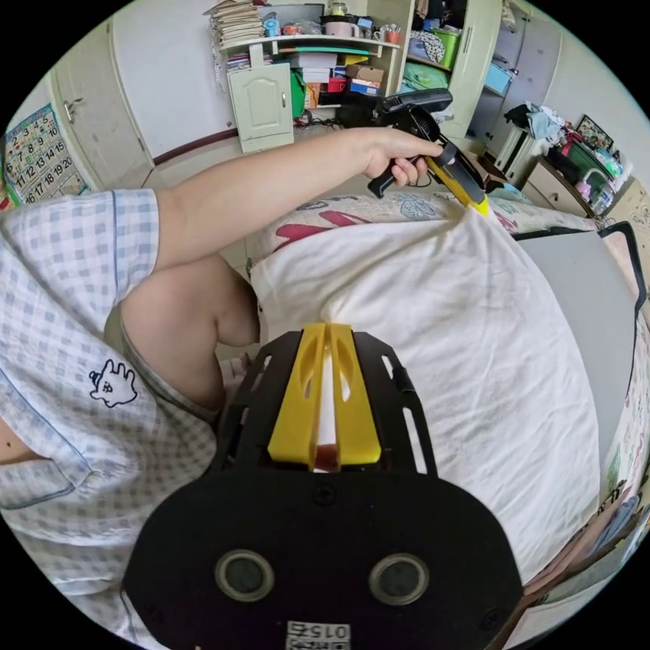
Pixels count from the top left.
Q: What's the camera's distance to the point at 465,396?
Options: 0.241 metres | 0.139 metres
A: 0.139 metres
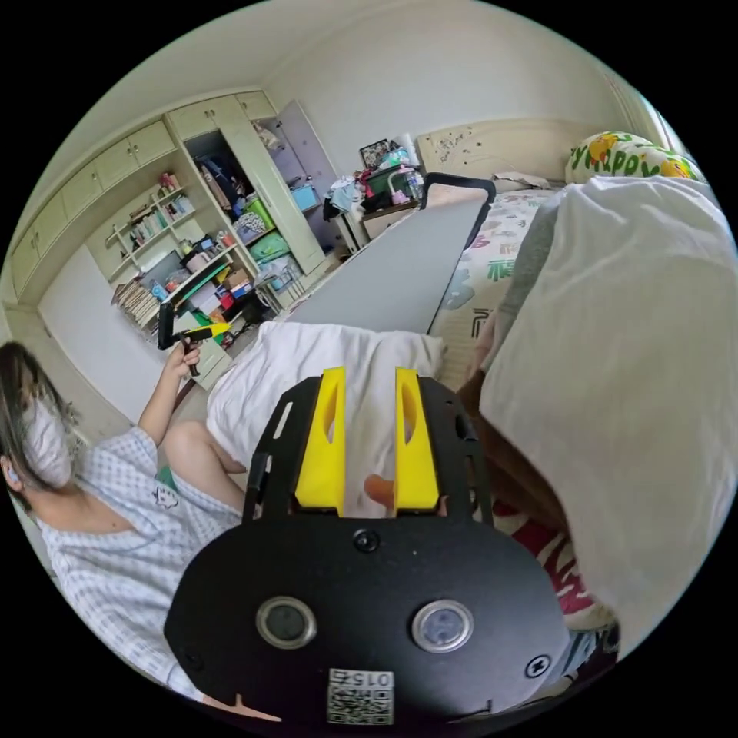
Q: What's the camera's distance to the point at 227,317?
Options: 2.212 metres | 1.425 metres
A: 2.212 metres
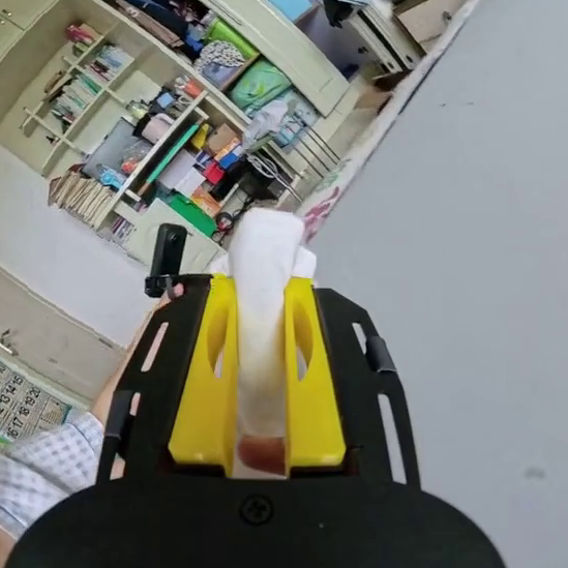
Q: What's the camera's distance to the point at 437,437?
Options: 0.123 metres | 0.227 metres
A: 0.123 metres
